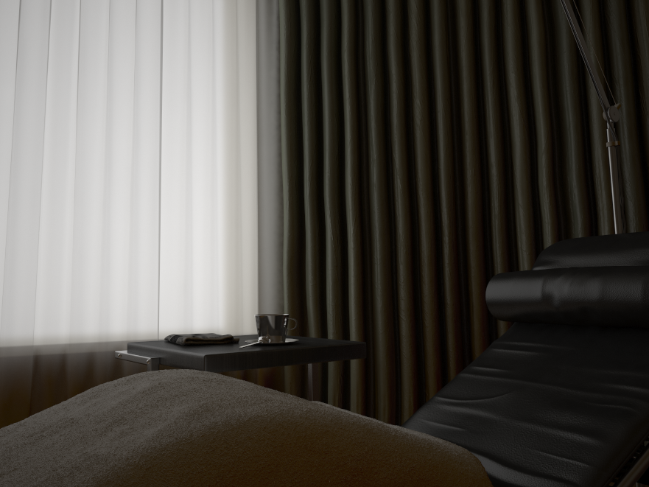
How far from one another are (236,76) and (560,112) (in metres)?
1.36

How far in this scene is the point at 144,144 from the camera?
2.62 meters

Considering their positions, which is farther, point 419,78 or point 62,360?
point 419,78

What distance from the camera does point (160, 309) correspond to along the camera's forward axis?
8.63 ft

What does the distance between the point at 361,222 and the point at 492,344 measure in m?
1.04

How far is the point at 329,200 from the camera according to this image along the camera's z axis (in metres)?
2.71

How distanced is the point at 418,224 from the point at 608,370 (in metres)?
1.33

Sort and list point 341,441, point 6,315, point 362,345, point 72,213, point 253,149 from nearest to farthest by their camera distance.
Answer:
1. point 341,441
2. point 362,345
3. point 6,315
4. point 72,213
5. point 253,149

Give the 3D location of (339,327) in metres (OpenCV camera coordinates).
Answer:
(0.06, 0.34, 2.67)

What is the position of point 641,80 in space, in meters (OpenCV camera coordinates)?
(1.19, -0.61, 2.44)

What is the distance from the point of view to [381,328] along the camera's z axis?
2.60 m

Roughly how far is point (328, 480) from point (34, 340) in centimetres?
189

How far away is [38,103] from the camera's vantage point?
7.96ft

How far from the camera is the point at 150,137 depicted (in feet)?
8.62

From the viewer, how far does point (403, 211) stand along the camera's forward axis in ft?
8.61

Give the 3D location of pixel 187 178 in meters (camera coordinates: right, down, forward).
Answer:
(-0.57, -0.27, 2.67)

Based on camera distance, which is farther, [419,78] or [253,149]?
[253,149]

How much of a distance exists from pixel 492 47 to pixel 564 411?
171 centimetres

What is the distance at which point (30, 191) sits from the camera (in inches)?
94.3

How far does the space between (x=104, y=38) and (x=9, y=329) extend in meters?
1.19

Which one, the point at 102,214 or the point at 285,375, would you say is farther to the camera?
the point at 285,375

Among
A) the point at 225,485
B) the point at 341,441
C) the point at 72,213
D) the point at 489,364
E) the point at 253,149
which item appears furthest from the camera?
the point at 253,149

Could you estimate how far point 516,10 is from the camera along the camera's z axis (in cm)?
258
